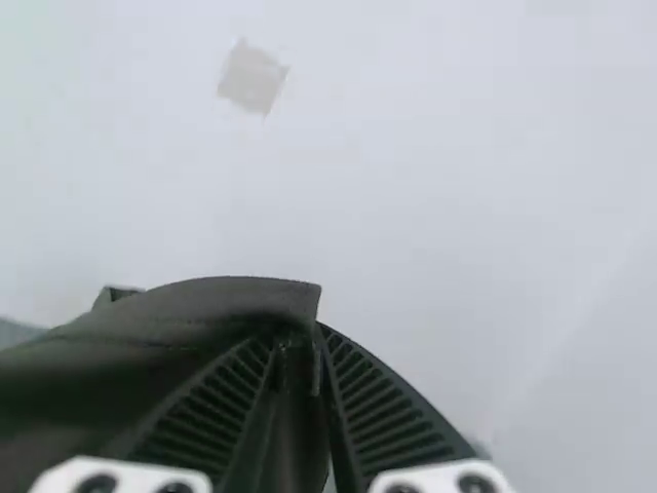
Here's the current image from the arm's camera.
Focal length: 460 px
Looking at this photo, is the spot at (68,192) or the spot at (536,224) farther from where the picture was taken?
The spot at (536,224), I'd say.
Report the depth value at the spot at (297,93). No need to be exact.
I'd say 49 centimetres.
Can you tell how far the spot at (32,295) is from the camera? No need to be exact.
It's roughly 54 centimetres from the lens.
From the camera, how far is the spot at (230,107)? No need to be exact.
Maybe 49 centimetres.
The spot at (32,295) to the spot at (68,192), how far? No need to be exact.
Around 14 centimetres.
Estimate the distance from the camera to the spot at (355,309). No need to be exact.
62 centimetres, roughly.
